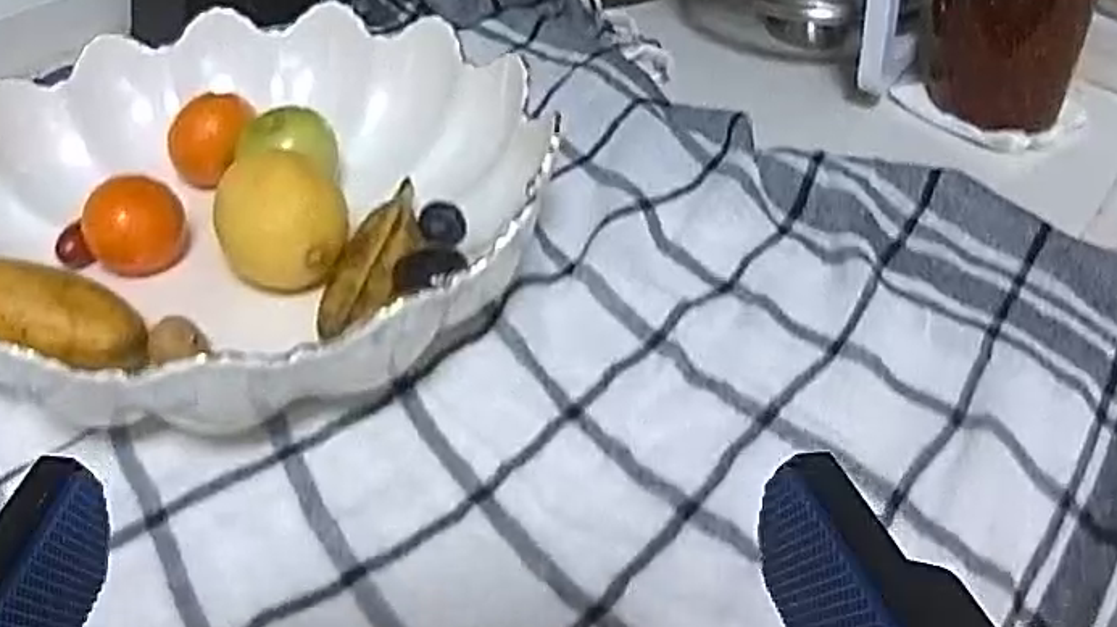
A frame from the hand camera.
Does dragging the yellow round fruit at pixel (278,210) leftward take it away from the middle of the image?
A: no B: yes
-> B
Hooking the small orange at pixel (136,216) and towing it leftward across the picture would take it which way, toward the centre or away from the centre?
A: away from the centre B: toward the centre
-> A
